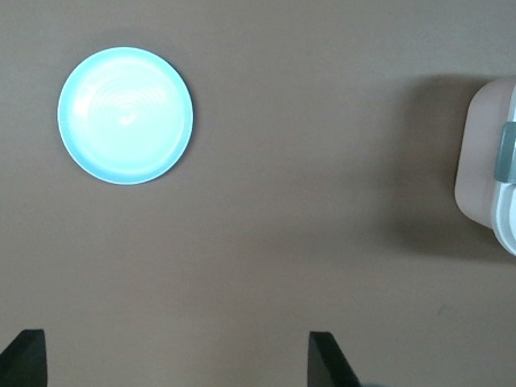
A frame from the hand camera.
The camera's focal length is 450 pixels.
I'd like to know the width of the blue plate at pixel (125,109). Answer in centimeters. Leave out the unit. 18.4
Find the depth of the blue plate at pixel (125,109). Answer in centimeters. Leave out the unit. 61.1
